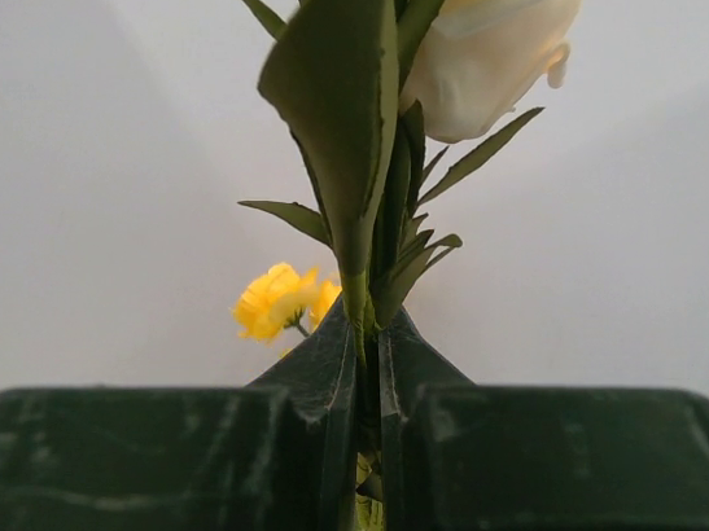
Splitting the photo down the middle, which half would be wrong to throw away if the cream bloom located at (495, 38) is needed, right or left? right
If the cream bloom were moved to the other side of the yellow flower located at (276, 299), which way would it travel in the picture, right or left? left
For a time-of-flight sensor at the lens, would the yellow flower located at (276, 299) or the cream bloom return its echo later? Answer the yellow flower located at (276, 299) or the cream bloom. the yellow flower
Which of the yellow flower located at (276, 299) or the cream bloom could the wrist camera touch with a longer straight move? the yellow flower
